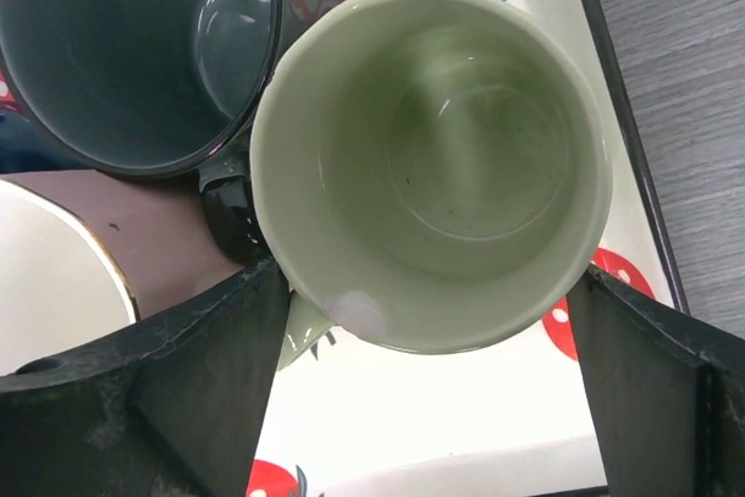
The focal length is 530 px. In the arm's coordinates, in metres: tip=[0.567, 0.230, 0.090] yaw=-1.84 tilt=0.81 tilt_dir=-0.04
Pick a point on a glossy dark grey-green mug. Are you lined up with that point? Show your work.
Glossy dark grey-green mug: at (152, 5)
Spot straight below the gripper: (433, 269)
Error right in the picture ≈ -0.109 m
Error up in the picture ≈ 0.088 m
Picture right, in the arm's axes = (cos(yaw), sin(yaw)) = (cos(-1.84), sin(-1.84)) = (-0.266, -0.964)
Picture up, in the arm's axes = (-sin(yaw), cos(yaw)) = (0.964, -0.266)
Move = error right × picture right + error up × picture up = -0.109 × (-0.266, -0.964) + 0.088 × (0.964, -0.266) = (0.114, 0.082) m
Target = tip + move = (0.567, 0.230) + (0.114, 0.082) = (0.681, 0.312) m
Length of the move = √(0.114² + 0.082²) = 0.140 m
Lined up (within 0.02 m)? 0.140 ≥ 0.02, so no
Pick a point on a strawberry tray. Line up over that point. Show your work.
Strawberry tray: at (392, 424)
Spot straight below the gripper: (433, 269)
Error right in the picture ≈ -0.035 m
Error up in the picture ≈ -0.084 m
Picture right, in the arm's axes = (cos(yaw), sin(yaw)) = (cos(-1.84), sin(-1.84)) = (-0.266, -0.964)
Picture up, in the arm's axes = (-sin(yaw), cos(yaw)) = (0.964, -0.266)
Move = error right × picture right + error up × picture up = -0.035 × (-0.266, -0.964) + (-0.084) × (0.964, -0.266) = (-0.072, 0.056) m
Target = tip + move = (0.567, 0.230) + (-0.072, 0.056) = (0.495, 0.286) m
Length of the move = √((-0.072)² + 0.056²) = 0.091 m
Lined up already (within 0.02 m)? 0.091 ≥ 0.02, so no
